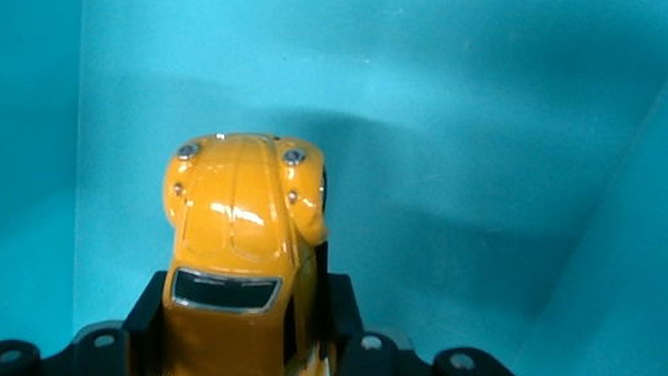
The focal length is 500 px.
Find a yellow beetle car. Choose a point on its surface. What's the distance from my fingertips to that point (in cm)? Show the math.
Where the fingertips would meet: pixel (251, 318), depth ≈ 16.4 cm
Yellow beetle car: pixel (245, 195), depth ≈ 13.2 cm
Ahead = object depth − fingertip depth = 13.2 − 16.4 = -3.2 cm
Right of the fingertips ≈ 0.1 cm
Down from the fingertips ≈ -4.5 cm
Straight-line distance = √(ahead² + right² + down²) = √((-3.2)² + 0.1² + (-4.5)²) = 5.5 cm
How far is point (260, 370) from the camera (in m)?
0.125
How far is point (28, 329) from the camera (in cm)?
23.8
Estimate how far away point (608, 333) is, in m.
0.170
